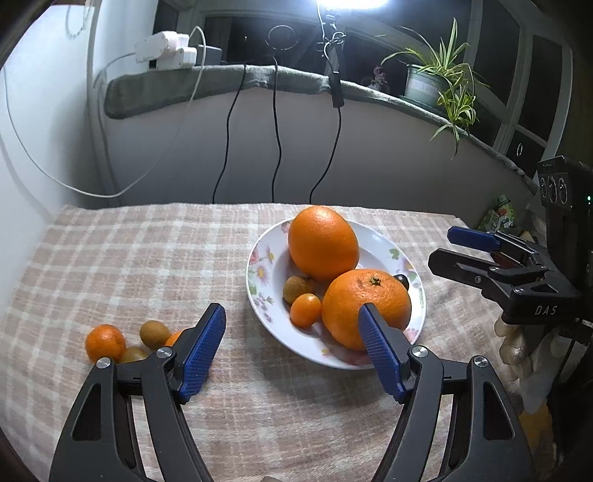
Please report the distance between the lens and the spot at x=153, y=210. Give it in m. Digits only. 0.276
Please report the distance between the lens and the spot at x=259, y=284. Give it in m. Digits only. 0.193
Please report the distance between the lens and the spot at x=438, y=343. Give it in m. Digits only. 0.195
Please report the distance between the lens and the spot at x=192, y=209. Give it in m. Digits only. 0.291
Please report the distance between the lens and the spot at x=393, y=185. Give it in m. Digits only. 0.498
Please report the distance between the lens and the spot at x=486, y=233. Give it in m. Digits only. 0.168
